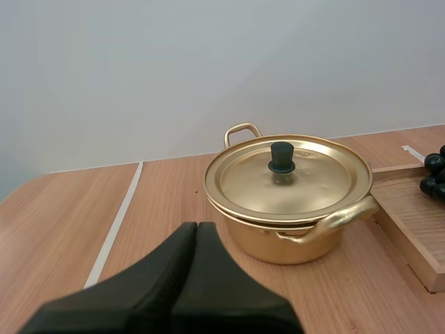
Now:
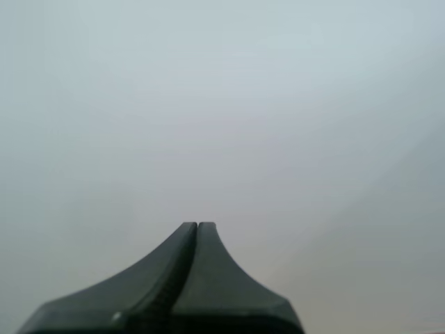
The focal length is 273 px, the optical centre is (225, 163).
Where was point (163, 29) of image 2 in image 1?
out of view
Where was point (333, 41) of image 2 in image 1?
out of view
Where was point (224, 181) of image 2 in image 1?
[210, 61]
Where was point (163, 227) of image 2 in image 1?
[144, 119]
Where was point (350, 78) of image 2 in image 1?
out of view
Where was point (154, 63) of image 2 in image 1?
out of view
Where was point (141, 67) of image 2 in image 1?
out of view
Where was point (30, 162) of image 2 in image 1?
out of view
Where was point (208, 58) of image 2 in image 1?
out of view
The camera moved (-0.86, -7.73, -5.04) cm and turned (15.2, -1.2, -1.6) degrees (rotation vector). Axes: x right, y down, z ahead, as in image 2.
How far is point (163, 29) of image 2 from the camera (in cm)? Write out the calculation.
In image 1: out of view, so can't triangulate
Depth ~ 43.5 cm
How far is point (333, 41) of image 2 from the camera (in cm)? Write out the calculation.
In image 1: out of view, so can't triangulate
Depth ~ 44.3 cm
